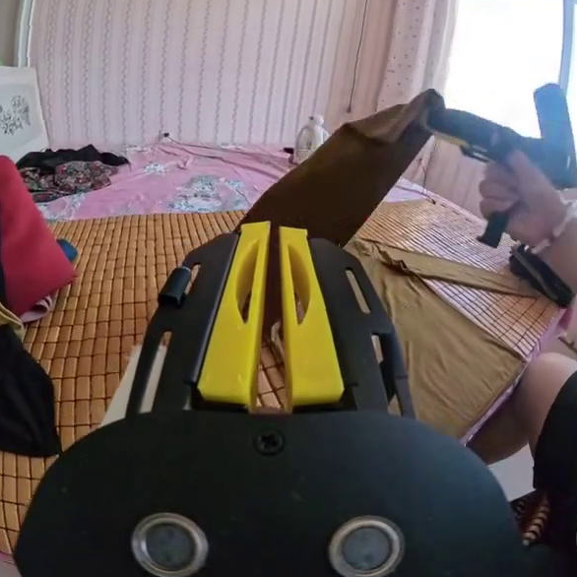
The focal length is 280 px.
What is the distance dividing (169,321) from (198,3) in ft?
5.936

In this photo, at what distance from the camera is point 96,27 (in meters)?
0.809

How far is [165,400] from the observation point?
64 mm

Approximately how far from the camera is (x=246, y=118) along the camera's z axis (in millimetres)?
1530

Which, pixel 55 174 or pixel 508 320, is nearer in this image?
pixel 508 320

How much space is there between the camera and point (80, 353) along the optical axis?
34.1 cm

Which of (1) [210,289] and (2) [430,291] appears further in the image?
(2) [430,291]

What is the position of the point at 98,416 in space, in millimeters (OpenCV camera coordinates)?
(-228, 172, 284)

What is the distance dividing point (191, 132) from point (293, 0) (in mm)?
1074

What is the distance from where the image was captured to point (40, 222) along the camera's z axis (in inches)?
14.61

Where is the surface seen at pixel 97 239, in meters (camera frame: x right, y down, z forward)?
(-0.455, -0.096, 0.565)

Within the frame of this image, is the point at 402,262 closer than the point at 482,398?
No

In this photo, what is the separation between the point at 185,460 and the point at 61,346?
43.9 centimetres

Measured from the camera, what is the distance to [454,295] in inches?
23.37

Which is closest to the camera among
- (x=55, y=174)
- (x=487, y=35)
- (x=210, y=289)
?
(x=210, y=289)

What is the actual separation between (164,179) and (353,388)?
1079mm

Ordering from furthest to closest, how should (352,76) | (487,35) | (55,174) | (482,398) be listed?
(352,76) → (487,35) → (55,174) → (482,398)

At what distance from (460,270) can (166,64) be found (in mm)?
1729

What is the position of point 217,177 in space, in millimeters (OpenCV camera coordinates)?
(-284, -428, 1009)

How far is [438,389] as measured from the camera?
395 mm

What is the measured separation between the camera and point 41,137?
1.010 m

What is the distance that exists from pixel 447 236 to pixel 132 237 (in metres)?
0.962

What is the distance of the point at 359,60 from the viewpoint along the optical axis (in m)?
1.477
